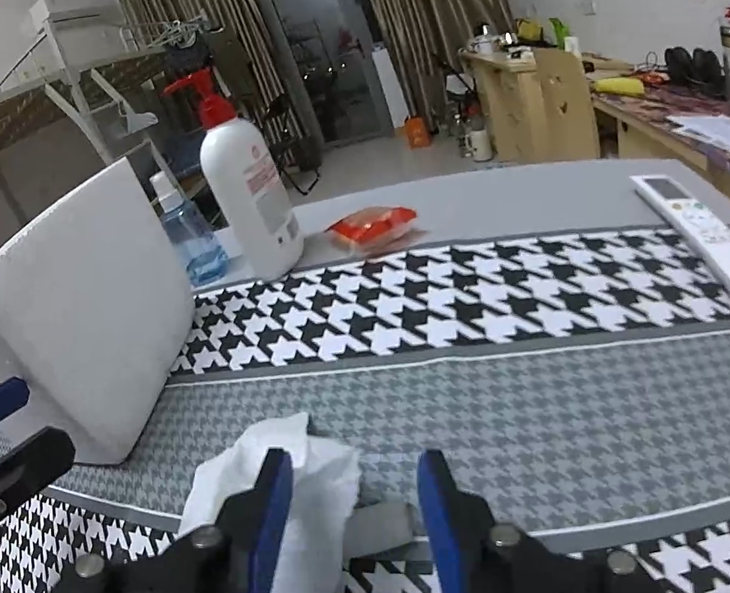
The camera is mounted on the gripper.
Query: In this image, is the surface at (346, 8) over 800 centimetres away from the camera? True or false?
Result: False.
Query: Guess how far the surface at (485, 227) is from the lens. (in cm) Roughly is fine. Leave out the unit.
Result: 34
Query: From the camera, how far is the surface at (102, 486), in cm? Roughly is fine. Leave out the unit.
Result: 22
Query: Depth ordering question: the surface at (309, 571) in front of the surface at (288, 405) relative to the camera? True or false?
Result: True.
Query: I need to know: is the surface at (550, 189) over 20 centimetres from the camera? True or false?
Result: True.
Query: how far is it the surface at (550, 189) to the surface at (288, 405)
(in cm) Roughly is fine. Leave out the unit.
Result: 32
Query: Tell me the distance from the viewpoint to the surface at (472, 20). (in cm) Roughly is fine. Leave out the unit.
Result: 286
